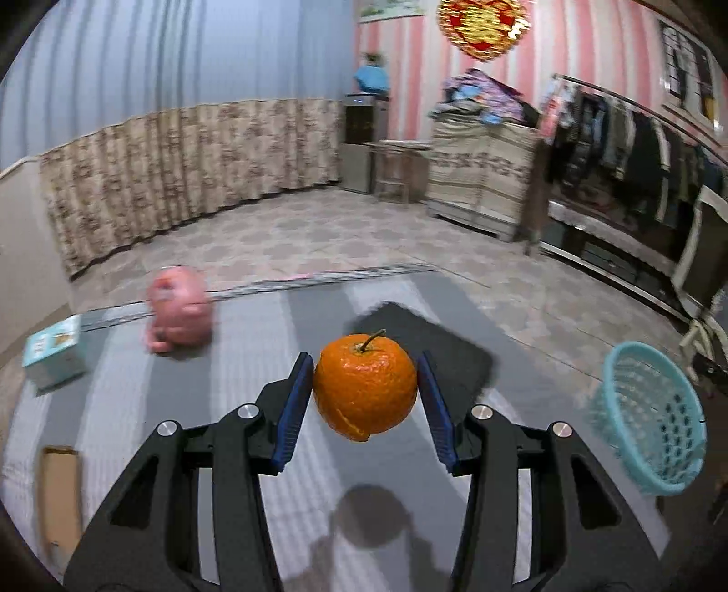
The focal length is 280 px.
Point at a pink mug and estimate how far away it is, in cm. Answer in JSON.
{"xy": [180, 310], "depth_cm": 25.0}
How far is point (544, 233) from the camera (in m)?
1.751
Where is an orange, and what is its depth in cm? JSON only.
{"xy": [365, 387], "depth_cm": 10.3}
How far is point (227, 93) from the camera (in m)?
1.680
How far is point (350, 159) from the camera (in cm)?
267.4
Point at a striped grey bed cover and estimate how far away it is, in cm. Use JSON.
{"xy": [255, 346], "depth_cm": 29.1}
